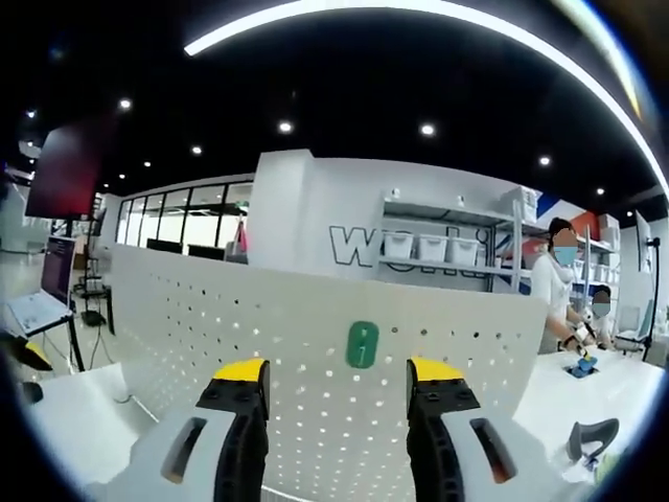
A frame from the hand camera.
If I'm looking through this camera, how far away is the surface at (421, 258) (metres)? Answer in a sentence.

The surface at (421, 258) has a depth from the camera of 1.98m.

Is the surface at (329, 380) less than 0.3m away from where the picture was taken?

Yep.

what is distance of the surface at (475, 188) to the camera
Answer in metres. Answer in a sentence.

The surface at (475, 188) lies at roughly 2.43m from the camera.

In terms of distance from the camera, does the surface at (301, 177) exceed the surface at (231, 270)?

Yep.

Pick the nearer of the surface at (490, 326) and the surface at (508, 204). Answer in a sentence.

Comparing how far the surface at (490, 326) and the surface at (508, 204) are from the camera, the nearer is the surface at (490, 326).

